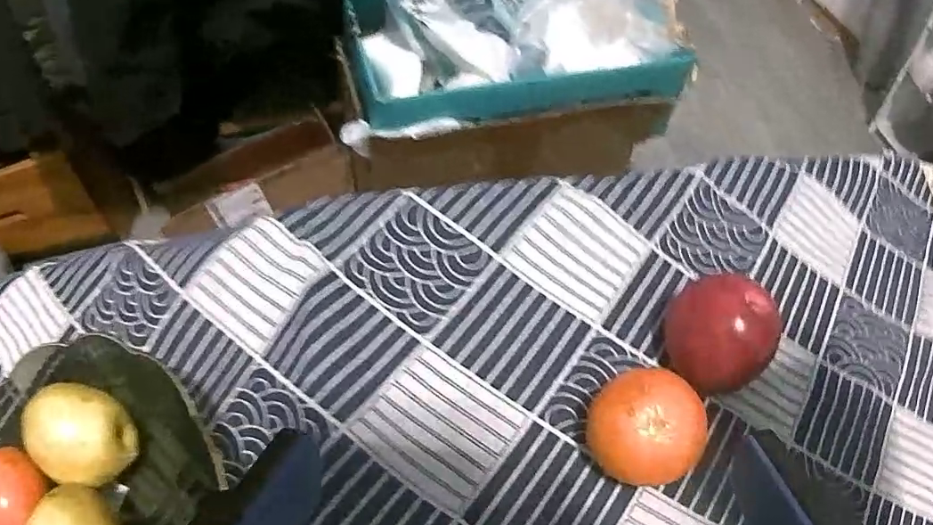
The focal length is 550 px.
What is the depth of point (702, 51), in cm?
124.2
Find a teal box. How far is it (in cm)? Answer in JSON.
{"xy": [653, 79], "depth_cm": 54.1}
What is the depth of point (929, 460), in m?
0.299
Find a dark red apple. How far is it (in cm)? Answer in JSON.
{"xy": [723, 320], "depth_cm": 28.6}
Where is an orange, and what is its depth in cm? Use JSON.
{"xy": [649, 417], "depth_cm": 25.6}
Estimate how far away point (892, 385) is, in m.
0.333
